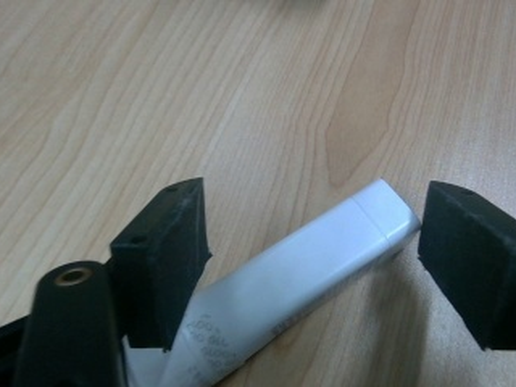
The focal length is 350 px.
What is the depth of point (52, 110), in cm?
16.0
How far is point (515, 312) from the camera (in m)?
0.068
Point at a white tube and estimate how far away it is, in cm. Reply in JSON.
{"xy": [241, 312], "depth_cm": 9.3}
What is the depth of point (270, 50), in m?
0.161
